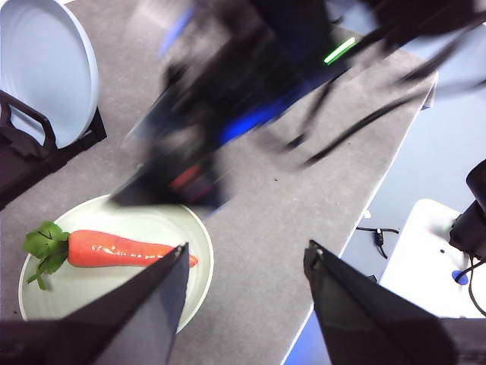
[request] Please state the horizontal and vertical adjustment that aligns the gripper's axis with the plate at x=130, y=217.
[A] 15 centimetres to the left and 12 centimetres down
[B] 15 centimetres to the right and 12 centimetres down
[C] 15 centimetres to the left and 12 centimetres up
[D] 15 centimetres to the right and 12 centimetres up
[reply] [A]
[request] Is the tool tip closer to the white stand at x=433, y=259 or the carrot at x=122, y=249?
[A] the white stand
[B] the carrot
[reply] [B]
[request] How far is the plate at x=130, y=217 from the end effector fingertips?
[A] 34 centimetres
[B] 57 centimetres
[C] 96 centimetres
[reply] [A]
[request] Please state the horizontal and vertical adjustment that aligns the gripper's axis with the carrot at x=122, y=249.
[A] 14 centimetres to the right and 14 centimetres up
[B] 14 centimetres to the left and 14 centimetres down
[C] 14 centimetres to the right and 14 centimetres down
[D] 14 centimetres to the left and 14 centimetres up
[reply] [B]
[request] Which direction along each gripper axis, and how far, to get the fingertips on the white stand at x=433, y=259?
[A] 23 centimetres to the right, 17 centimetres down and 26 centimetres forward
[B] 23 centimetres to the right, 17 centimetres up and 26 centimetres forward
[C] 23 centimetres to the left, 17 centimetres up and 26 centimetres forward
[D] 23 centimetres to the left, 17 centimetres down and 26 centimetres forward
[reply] [A]
